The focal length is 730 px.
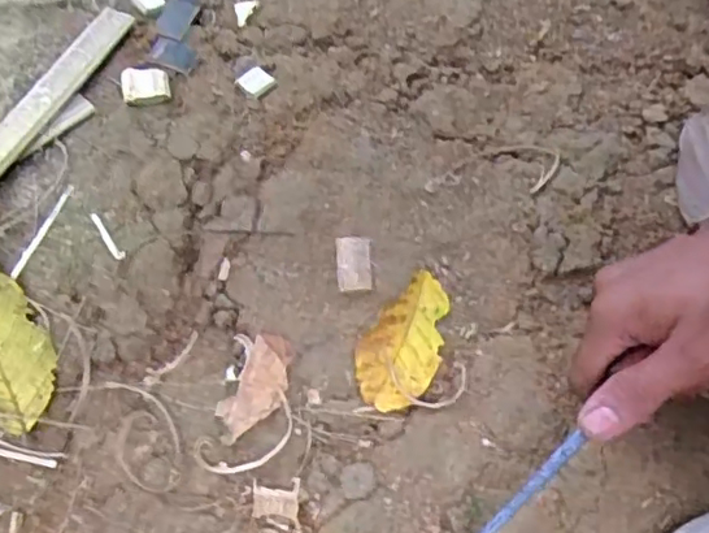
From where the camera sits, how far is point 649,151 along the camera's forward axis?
19.07 inches

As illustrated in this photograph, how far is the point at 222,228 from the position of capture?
0.461m

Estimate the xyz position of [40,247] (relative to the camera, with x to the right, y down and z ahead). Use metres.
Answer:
(-0.195, -0.012, 0.456)

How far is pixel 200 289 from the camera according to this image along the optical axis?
1.477 ft

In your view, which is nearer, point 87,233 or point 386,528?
point 386,528

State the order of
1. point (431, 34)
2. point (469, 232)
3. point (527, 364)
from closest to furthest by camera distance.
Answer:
point (527, 364)
point (469, 232)
point (431, 34)

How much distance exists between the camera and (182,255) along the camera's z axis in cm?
45.8

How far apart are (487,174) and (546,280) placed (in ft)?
0.273

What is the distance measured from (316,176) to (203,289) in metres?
0.105

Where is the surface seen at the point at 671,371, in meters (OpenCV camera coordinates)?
(0.143, 0.047, 0.331)

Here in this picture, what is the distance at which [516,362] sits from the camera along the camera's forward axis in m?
0.422

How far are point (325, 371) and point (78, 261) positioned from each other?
6.62 inches

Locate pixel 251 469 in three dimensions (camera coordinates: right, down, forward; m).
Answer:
(-0.057, 0.112, 0.403)

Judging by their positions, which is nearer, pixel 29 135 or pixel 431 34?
pixel 29 135

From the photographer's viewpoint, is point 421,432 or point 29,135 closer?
point 421,432

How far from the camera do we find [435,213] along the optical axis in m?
0.471

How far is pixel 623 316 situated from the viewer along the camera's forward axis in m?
0.345

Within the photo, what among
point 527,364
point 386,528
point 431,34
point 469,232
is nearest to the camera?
point 386,528

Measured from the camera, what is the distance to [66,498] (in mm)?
404

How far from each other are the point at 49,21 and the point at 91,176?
165 millimetres

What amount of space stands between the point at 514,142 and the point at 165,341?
0.261 metres

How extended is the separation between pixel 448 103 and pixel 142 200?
8.52 inches

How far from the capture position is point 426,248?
0.456 metres
